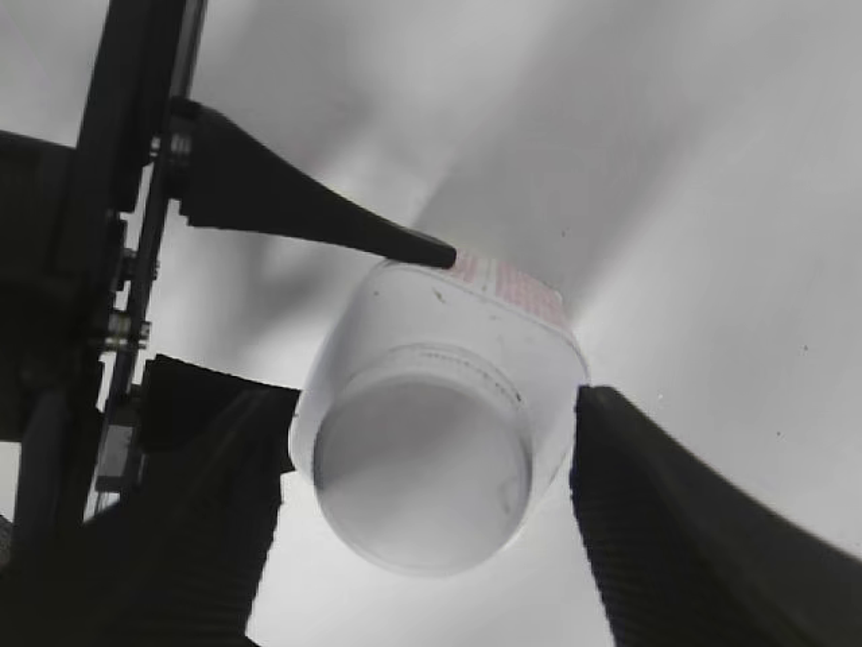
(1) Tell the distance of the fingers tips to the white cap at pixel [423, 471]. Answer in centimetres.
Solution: approx. 0.6 cm
